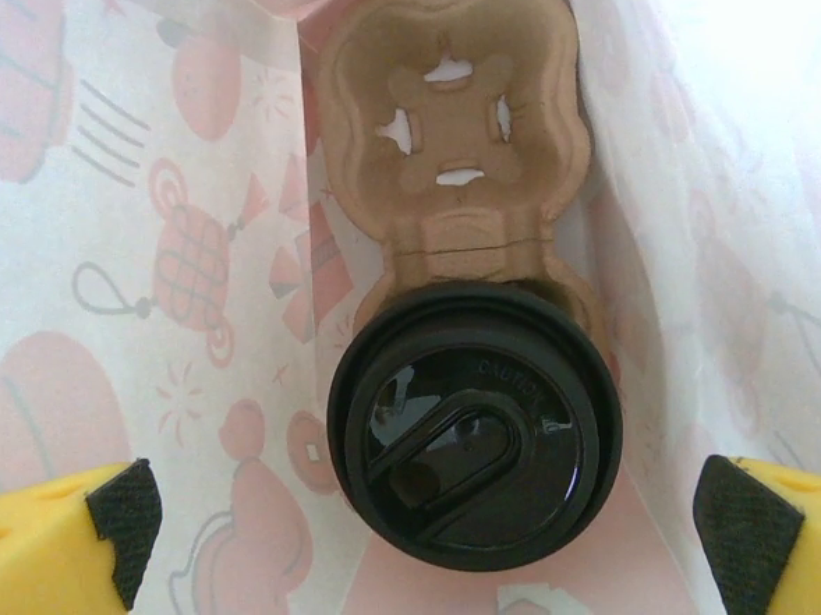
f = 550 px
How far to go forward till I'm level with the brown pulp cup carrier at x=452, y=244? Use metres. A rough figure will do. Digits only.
0.14
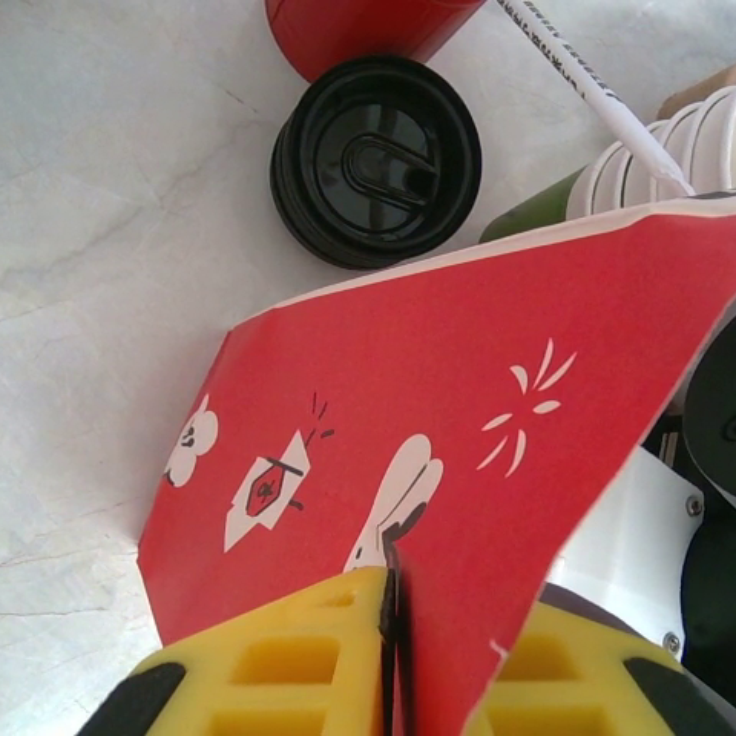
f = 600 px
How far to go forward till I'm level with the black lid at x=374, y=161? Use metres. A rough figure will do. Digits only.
0.23
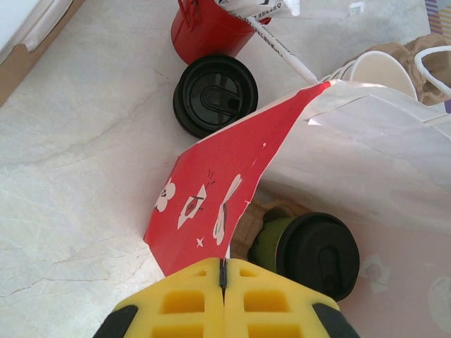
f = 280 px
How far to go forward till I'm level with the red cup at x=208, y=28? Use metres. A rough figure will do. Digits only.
0.25
